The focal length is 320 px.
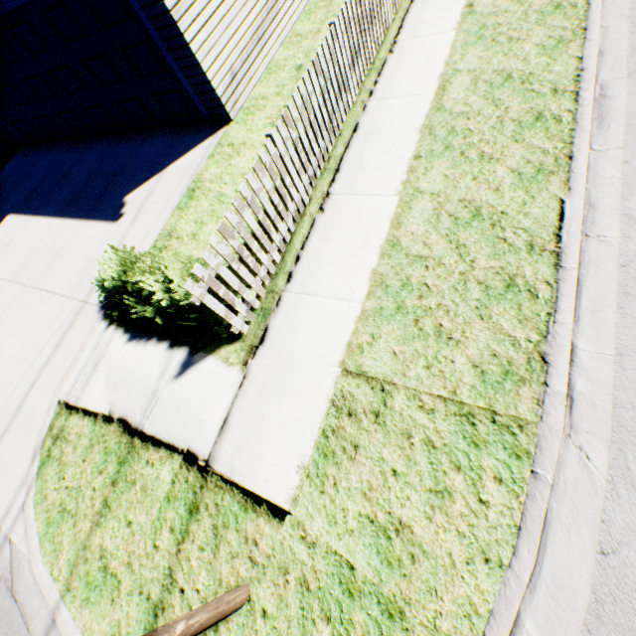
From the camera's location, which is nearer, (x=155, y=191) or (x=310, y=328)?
(x=310, y=328)

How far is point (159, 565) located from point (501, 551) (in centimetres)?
331

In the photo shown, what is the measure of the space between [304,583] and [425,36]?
8.68 metres

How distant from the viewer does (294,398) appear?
367 cm

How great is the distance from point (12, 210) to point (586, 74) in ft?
44.6

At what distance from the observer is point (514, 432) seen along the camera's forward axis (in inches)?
111

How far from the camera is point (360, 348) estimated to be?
3.67 meters

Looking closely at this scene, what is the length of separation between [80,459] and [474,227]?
5950 millimetres

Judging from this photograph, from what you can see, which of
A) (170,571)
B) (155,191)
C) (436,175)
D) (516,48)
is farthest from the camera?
(155,191)

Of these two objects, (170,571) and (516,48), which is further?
(516,48)

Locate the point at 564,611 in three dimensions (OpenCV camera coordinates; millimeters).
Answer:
(1799, 2139, 2316)

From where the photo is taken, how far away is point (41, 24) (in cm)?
680

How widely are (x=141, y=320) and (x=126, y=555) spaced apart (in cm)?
313

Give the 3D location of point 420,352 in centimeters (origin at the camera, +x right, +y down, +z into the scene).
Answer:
(111, 37, 342)

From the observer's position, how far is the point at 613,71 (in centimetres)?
438

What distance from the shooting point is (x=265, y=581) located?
295 centimetres

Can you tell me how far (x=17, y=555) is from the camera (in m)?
4.05

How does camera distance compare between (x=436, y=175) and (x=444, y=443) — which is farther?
(x=436, y=175)

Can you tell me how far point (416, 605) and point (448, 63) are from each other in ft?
24.4

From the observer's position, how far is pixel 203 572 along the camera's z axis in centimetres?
316

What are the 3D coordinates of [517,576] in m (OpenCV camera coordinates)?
(1.52, 1.97, 2.42)

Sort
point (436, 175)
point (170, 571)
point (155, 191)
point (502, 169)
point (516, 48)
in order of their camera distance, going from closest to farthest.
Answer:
point (170, 571), point (502, 169), point (436, 175), point (516, 48), point (155, 191)

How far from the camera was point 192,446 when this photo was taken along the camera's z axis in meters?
3.83
